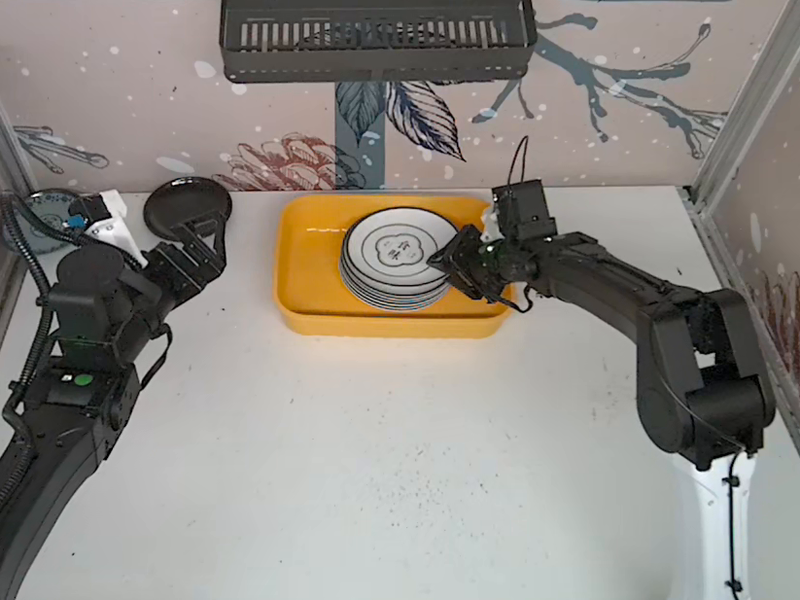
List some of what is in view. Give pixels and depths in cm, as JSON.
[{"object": "black hanging basket", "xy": [328, 29], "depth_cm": 107.6}]
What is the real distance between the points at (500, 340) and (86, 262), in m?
0.63
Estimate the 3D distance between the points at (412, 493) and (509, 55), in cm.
57.6
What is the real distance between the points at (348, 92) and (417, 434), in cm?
53.5
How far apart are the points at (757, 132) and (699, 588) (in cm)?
77.8
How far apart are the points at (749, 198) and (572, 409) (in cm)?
57.2
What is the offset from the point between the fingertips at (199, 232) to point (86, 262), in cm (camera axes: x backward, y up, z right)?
18.8, -3.2, -6.4
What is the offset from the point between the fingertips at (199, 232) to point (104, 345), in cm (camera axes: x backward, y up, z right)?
19.3, -10.4, -4.7
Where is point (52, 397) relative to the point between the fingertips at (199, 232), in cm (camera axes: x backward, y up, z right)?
21.1, -14.6, -8.5
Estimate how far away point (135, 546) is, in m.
0.88
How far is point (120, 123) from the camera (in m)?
1.15
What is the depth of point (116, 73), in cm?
108.4
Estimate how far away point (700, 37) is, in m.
1.04
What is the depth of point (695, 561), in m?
0.63
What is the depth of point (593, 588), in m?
0.82
